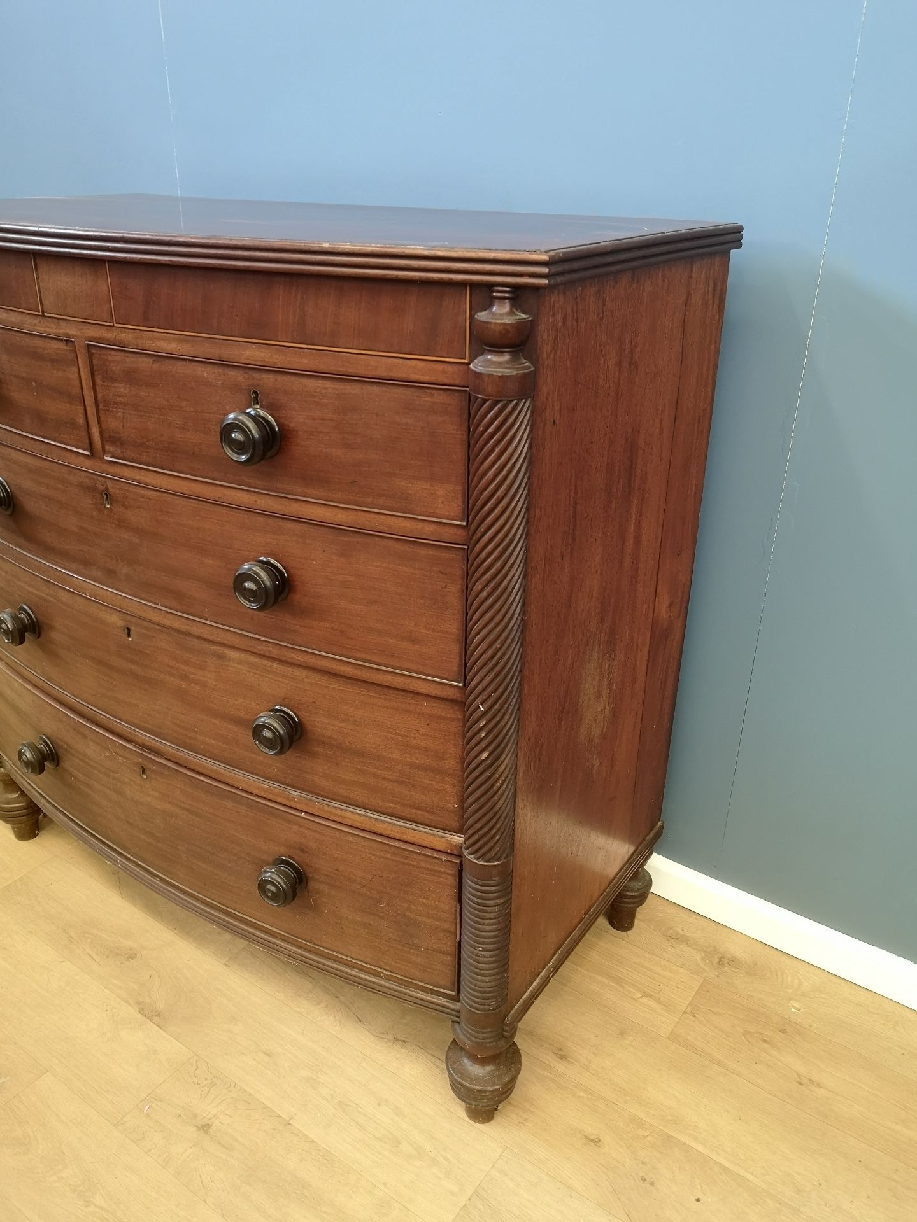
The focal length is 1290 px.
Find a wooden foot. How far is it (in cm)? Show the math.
Position in the image: (482, 1079)
Edge pixels: (458, 1098), (519, 1050)
Apparent size = sqrt((519 - 458)**2 + (1098 - 1050)**2) = 78 px
Physical size ~ 10.2 cm
Depth = focal length * physical size / apparent size = 1290 * 10.2 / 78 = 168.7 cm
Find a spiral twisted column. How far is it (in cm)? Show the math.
Position in the image: (489, 697)
Edge pixels: (483, 1118), (502, 293)
Apparent size = sqrt((502 - 483)**2 + (1118 - 293)**2) = 825 px
Physical size ~ 92.5 cm
Depth = focal length * physical size / apparent size = 1290 * 92.5 / 825 = 144.6 cm
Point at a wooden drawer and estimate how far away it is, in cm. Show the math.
Position in the image: (309, 422)
Edge pixels: (97, 396), (463, 462)
Apparent size = sqrt((463 - 97)**2 + (462 - 396)**2) = 372 px
Physical size ~ 41.7 cm
Depth = focal length * physical size / apparent size = 1290 * 41.7 / 372 = 144.6 cm
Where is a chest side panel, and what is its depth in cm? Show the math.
Position in the image: (602, 584)
Edge pixels: (516, 1000), (639, 273)
Apparent size = sqrt((639 - 516)**2 + (1000 - 273)**2) = 737 px
Physical size ~ 91.4 cm
Depth = focal length * physical size / apparent size = 1290 * 91.4 / 737 = 160.0 cm
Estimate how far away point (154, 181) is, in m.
2.361
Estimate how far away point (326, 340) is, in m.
1.388
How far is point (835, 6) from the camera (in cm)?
156.8
